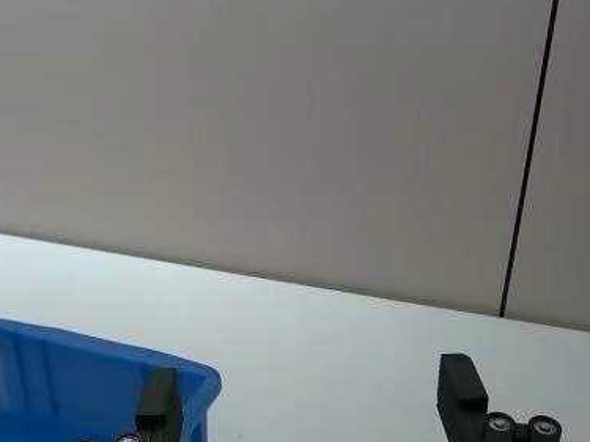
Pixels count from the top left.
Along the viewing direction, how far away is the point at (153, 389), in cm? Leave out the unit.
15.6
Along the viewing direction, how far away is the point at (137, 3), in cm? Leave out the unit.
57.0
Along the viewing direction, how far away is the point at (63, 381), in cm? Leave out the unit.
40.7
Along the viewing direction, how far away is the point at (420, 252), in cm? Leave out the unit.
57.7
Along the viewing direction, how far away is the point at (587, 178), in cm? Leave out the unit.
50.7
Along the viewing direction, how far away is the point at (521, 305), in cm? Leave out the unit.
56.6
